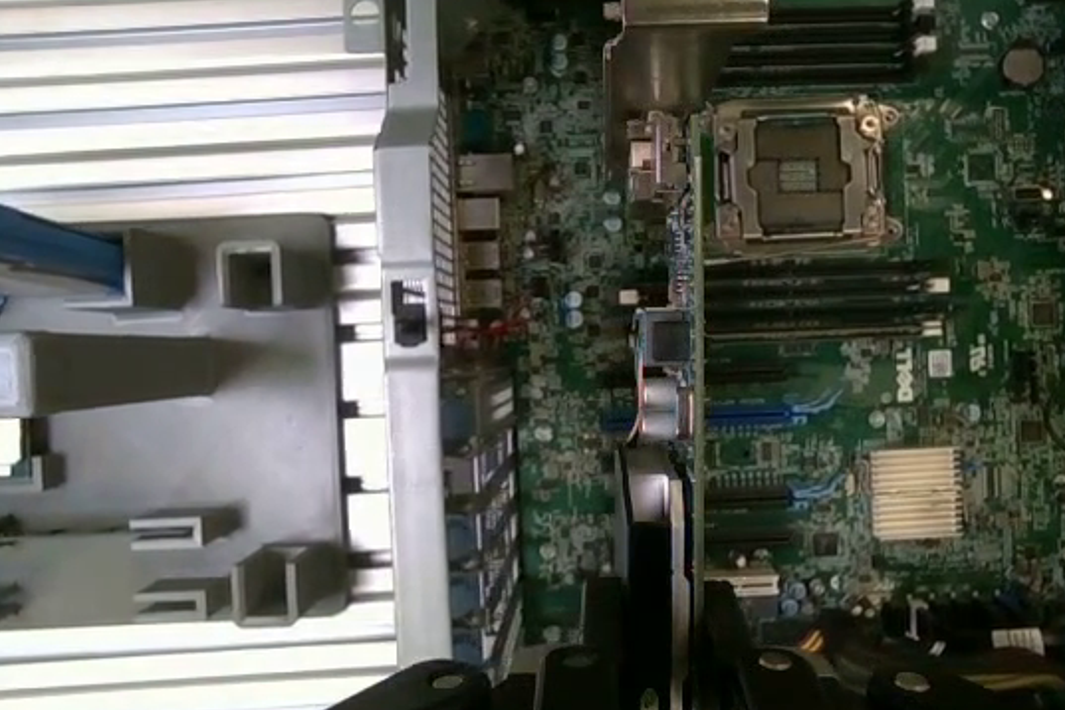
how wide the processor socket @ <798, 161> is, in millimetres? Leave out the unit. 79
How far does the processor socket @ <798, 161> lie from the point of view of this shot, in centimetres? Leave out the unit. 38.1
